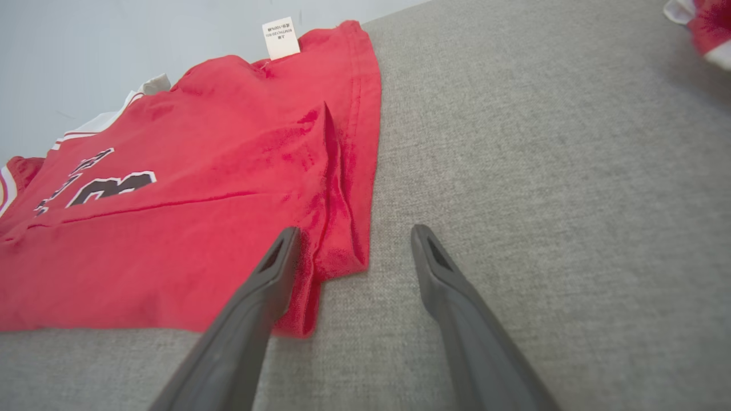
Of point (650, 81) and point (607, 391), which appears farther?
point (650, 81)

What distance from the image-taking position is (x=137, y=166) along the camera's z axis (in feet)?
0.649

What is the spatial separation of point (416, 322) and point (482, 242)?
0.113ft

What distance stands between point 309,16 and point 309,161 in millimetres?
440

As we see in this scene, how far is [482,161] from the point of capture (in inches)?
4.38

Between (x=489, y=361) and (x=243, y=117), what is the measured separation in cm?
20.3

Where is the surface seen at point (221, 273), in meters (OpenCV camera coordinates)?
(-0.060, 0.019, 0.117)

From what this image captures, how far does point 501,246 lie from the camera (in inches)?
3.56

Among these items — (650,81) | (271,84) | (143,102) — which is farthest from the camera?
(143,102)

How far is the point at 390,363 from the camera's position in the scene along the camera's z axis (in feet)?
0.269

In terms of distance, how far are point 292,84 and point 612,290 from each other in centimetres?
21.5

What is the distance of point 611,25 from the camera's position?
0.140m

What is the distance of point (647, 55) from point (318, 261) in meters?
0.173

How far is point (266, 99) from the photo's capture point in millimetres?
189

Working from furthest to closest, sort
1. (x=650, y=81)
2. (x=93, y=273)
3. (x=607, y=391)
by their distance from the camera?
(x=93, y=273), (x=650, y=81), (x=607, y=391)

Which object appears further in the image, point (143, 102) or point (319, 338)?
point (143, 102)

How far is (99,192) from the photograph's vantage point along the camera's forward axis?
0.624 ft

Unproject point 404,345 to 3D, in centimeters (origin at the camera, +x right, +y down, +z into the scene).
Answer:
(1.2, 3.5, 8.4)

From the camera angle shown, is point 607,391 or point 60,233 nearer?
point 607,391

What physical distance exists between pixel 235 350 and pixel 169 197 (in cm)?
12.1

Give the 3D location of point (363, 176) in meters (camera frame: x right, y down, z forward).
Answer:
(-0.001, -0.023, 0.127)

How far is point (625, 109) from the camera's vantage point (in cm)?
10.6

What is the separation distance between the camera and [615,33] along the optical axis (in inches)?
5.29
